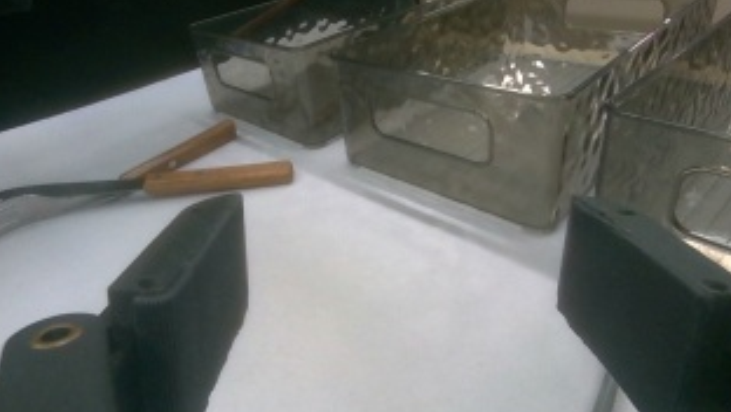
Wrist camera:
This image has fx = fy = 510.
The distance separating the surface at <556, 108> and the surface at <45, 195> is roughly 31.8 cm.
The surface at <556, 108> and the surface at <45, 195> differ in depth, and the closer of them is the surface at <556, 108>.
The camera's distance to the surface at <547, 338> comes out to 21.3 cm.
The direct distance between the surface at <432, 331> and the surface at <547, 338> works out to 4.7 cm.
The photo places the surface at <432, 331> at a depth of 22.2 cm.
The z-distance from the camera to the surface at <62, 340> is 6.2 cm.
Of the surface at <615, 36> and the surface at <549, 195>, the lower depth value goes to the surface at <549, 195>.
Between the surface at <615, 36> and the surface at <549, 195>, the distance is 26.1 cm.
